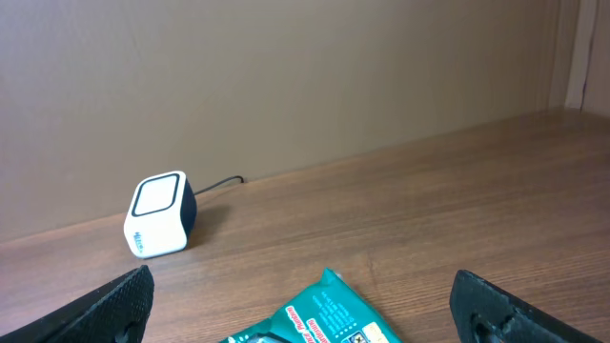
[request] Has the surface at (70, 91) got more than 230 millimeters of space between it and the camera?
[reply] Yes.
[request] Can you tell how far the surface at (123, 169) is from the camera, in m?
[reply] About 0.612 meters.
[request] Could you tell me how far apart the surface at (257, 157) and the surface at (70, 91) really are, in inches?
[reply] About 13.9 inches.
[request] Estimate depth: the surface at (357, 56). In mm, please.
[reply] About 551 millimeters.
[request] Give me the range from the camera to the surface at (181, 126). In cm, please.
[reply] About 58.4 centimeters.
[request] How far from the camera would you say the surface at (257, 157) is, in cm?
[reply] About 62.2 centimeters.
